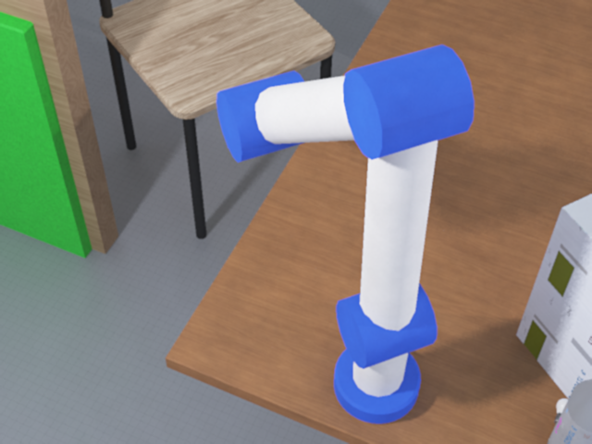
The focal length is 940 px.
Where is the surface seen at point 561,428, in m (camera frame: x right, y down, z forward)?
(0.344, 0.268, 1.217)

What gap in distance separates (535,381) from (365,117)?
0.610m

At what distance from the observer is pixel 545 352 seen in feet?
4.399

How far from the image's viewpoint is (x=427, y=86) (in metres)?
0.896

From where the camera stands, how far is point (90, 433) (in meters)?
2.072

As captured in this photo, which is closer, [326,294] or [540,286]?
[540,286]

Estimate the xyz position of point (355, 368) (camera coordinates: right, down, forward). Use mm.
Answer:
(82, 201, 1283)

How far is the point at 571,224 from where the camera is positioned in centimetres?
116.4

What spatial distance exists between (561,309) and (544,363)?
13.2cm

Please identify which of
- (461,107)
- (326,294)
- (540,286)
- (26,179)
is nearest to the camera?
(461,107)

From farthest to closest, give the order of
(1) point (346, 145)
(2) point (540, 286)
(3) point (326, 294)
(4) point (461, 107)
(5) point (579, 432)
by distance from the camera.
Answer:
(1) point (346, 145), (3) point (326, 294), (2) point (540, 286), (5) point (579, 432), (4) point (461, 107)

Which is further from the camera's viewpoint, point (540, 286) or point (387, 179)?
point (540, 286)

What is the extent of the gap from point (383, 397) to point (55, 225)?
49.91 inches

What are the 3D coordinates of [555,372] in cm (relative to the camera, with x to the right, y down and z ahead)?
(37.0, 21.4, 133.6)

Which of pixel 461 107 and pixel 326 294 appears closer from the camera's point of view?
pixel 461 107

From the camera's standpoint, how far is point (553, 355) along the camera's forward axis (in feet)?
4.340

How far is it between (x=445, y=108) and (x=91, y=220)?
1.531 metres

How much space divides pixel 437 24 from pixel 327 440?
922mm

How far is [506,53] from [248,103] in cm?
82.9

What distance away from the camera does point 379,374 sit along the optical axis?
49.04 inches

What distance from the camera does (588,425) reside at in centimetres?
115.8

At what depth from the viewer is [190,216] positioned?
246.4 centimetres

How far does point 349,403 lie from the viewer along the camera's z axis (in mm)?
1291
